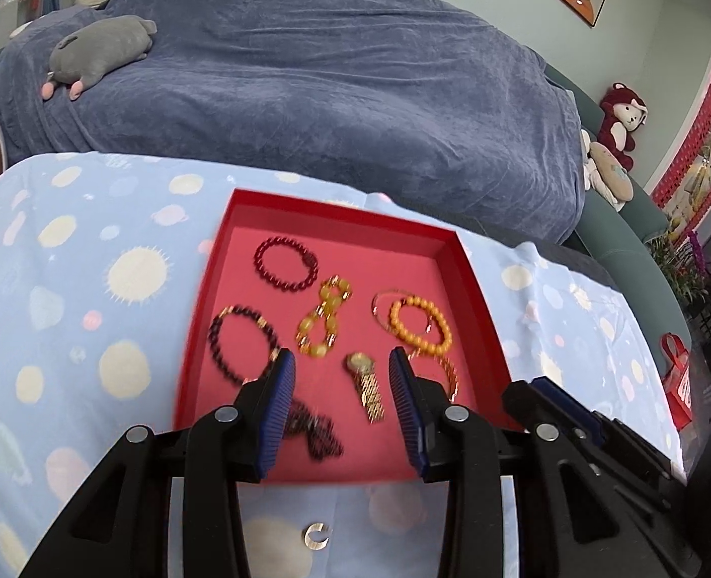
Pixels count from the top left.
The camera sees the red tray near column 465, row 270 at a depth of 30.8 cm.
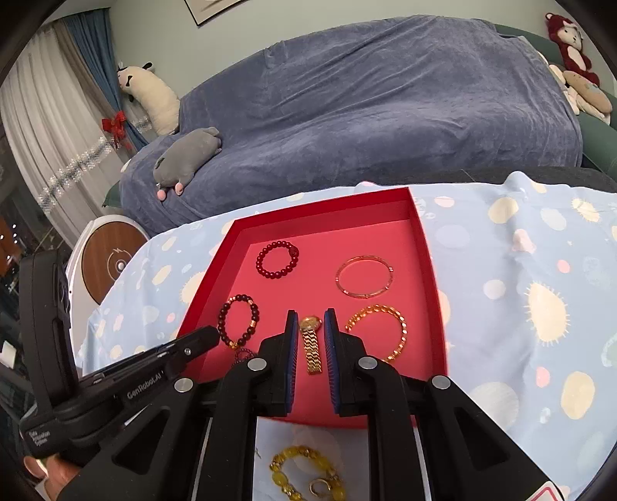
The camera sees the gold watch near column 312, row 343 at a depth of 20.6 cm.
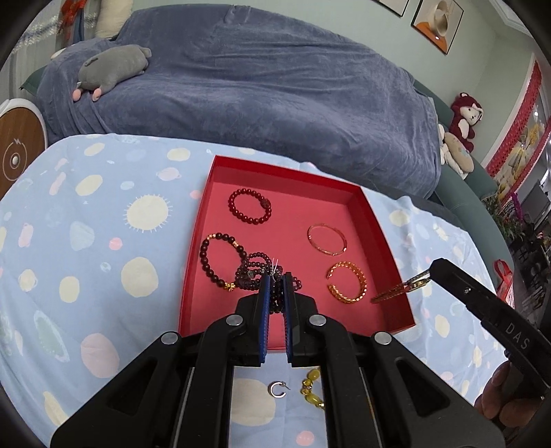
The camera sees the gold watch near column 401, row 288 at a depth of 15.7 cm.
